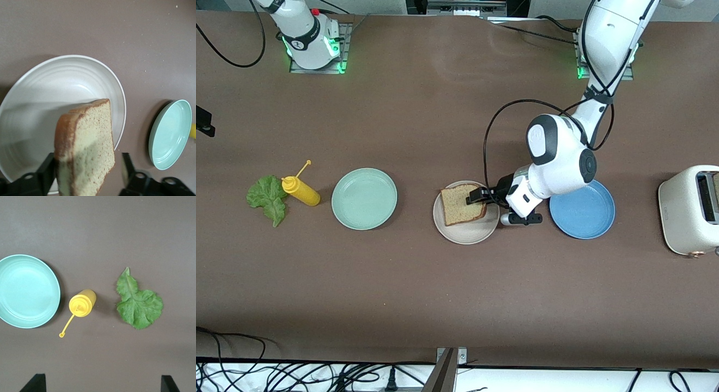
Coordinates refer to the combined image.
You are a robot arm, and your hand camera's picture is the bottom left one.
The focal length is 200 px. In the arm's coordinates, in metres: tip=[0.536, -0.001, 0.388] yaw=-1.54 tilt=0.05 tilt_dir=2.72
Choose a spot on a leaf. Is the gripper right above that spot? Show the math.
Leaf: at (138, 301)
Going straight down, the gripper lands at: (116, 307)
Error right in the image ≈ 0.061 m
Error up in the image ≈ 0.015 m
Image right, in the arm's axes = (cos(yaw), sin(yaw)) = (cos(-1.54), sin(-1.54)) = (0.031, -1.000)
Image up, in the arm's axes = (-sin(yaw), cos(yaw)) = (1.000, 0.031)
Move = error right × image right + error up × image up = 0.061 × (0.031, -1.000) + 0.015 × (1.000, 0.031) = (0.017, -0.061) m
Goal = tip + move = (0.536, -0.001) + (0.017, -0.061) = (0.553, -0.062) m
Length of the move = √(0.017² + (-0.061)²) = 0.063 m
Lined up (within 0.02 m)? 0.063 ≥ 0.02, so no
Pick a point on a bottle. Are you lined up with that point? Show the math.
Bottle: at (82, 304)
Going straight down, the gripper lands at: (116, 307)
Error right in the image ≈ -0.065 m
Error up in the image ≈ 0.030 m
Image right, in the arm's axes = (cos(yaw), sin(yaw)) = (cos(-1.54), sin(-1.54)) = (0.031, -1.000)
Image up, in the arm's axes = (-sin(yaw), cos(yaw)) = (1.000, 0.031)
Move = error right × image right + error up × image up = -0.065 × (0.031, -1.000) + 0.030 × (1.000, 0.031) = (0.028, 0.066) m
Goal = tip + move = (0.536, -0.001) + (0.028, 0.066) = (0.564, 0.065) m
Length of the move = √(0.028² + 0.066²) = 0.072 m
Lined up (within 0.02 m)? 0.072 ≥ 0.02, so no
